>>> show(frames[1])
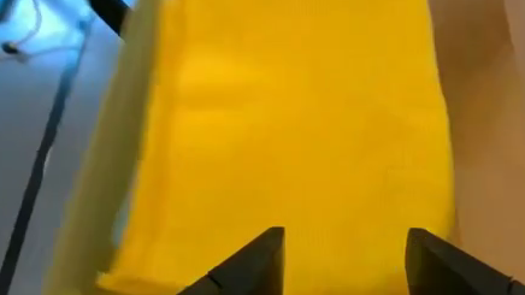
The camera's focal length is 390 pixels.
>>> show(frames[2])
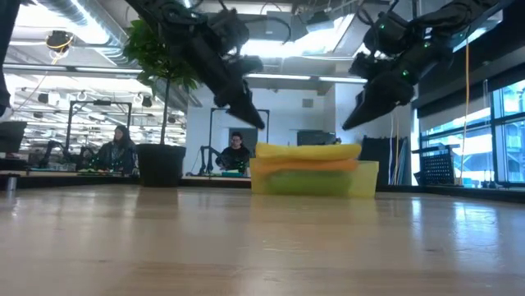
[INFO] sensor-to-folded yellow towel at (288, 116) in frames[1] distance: 7.2 inches.
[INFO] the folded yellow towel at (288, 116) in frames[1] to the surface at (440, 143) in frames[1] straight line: 2.7 inches.
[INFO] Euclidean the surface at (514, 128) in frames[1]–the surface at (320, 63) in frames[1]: 5.1 inches.
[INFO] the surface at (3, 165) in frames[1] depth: 74.5 inches.
